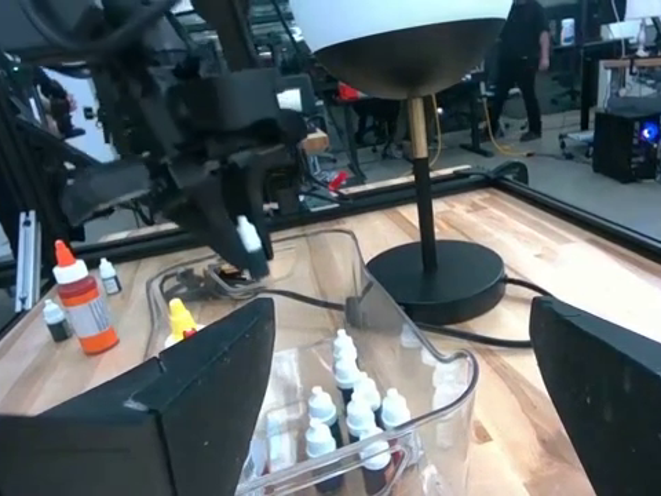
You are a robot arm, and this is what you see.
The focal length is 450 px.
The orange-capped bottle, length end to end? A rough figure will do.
Approx. 12 cm
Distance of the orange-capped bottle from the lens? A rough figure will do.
Approx. 44 cm
